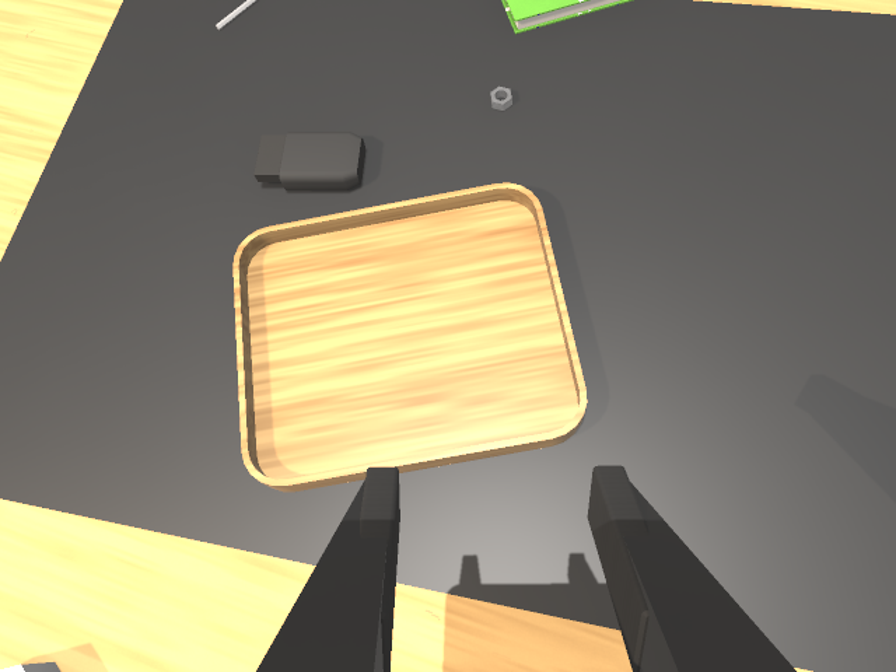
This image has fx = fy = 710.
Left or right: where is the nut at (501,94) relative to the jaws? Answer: Right
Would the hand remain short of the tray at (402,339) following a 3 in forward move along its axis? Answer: Yes
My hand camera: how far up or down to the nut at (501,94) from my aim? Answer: 1.2 in up
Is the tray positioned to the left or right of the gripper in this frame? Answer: Left
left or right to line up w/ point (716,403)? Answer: Right
